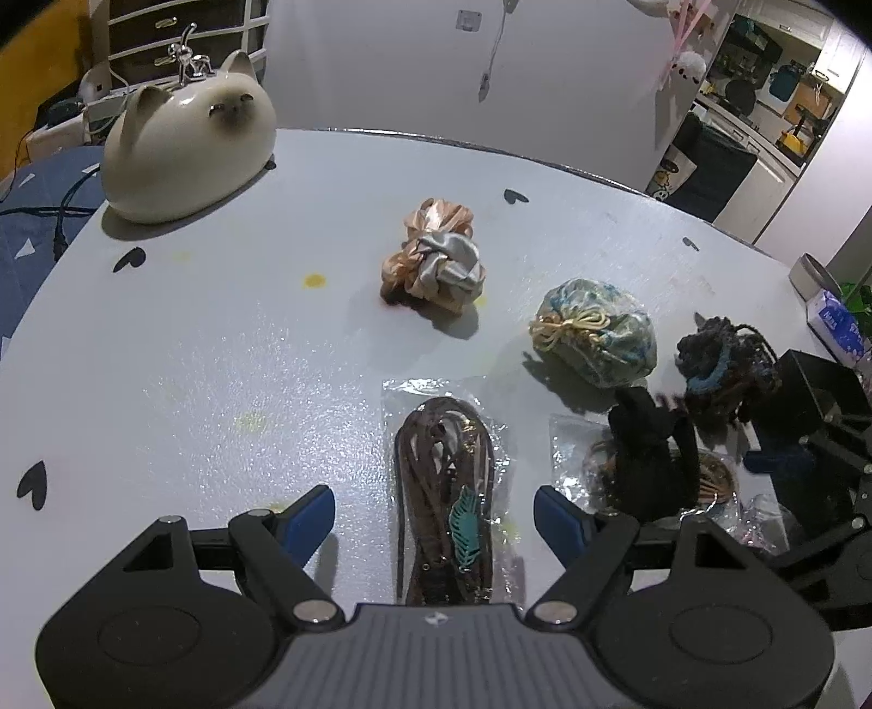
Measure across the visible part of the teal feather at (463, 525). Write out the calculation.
Physical size ≈ 3.4 cm
Endpoints: (460, 491), (468, 568)
Size in pixels = √((468 - 460)² + (568 - 491)²) = 77 px
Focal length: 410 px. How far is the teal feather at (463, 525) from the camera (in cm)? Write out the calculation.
Depth = focal length × physical size / size in pixels = 410 × 3.4 / 77 = 18.1 cm
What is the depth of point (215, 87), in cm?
21.9
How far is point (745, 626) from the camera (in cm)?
4.4
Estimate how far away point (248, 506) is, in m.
0.175
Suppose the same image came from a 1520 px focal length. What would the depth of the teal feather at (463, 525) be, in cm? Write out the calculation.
Depth = focal length × physical size / size in pixels = 1520 × 3.4 / 77 = 67.1 cm
